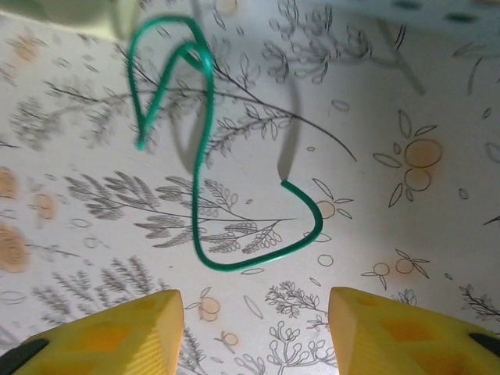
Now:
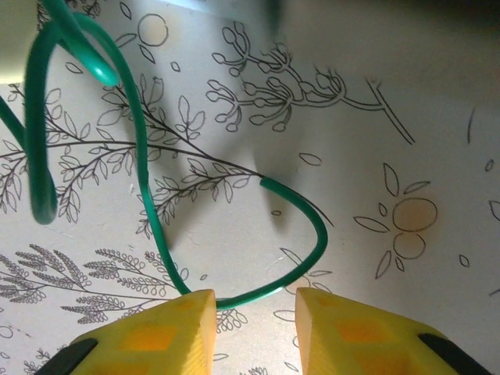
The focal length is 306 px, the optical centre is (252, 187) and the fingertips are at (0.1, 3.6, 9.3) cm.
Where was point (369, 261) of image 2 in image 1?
[384, 192]
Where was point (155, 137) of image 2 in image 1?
[220, 86]
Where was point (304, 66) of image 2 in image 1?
[339, 31]
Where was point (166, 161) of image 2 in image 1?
[227, 105]
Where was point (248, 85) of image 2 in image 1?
[294, 46]
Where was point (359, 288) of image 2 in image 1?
[375, 215]
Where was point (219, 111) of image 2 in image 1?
[271, 66]
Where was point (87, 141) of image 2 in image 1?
[167, 88]
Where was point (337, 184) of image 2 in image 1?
[360, 126]
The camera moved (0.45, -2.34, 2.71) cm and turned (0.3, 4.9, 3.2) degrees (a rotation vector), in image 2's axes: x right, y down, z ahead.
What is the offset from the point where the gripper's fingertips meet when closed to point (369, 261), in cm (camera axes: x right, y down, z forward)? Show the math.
Same point in image 1: (384, 192)
Lens distortion: small
Without the rotation = (384, 192) rotated by (-0.3, -4.9, -3.2) degrees = (354, 187)
Shift in y = 187 - 261 = -74 px
Pixels from centre = 187 - 187 = 0 px
Depth = (focal length * move down - pixels from centre * move ahead) / shift = (306 * (-2.34) - 0 * 2.71) / (-74) = (-716.04 - 0) / (-74) = -716.04 / (-74) = 9.7 cm
Right of the camera = (x - centre x) * depth / focal length = (369 - 252) * 9.7 / 306 = 3.7 cm
Down from the camera = (y - centre y) * depth / focal length = (261 - 187) * 9.7 / 306 = 2.3 cm
From the fingertips = (right, down, depth) - fingertips = (3.7, 2.3, 9.7) - (0.1, 3.6, 9.3) = (3.6, -1.3, 0.4) cm
Between the fingers? maybe
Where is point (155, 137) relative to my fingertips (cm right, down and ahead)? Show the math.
Same point in image 1: (220, 86)
Lens distortion: small
Without the rotation = (220, 86) rotated by (-0.3, -4.9, -3.2) degrees = (188, 89)
Shift in y = 89 - 137 = -48 px
Pixels from centre = 89 - 187 = -98 px
Depth = (focal length * move down - pixels from centre * move ahead) / shift = (306 * (-2.34) - (-98) * 2.71) / (-48) = (-716.04 - (-265.58)) / (-48) = -450.46 / (-48) = 9.4 cm
Right of the camera = (x - centre x) * depth / focal length = (155 - 252) * 9.4 / 306 = -3.0 cm
Down from the camera = (y - centre y) * depth / focal length = (137 - 187) * 9.4 / 306 = -1.5 cm
From the fingertips = (right, down, depth) - fingertips = (-3.0, -1.5, 9.4) - (0.1, 3.6, 9.3) = (-3.1, -5.1, 0.1) cm
Between the fingers? no
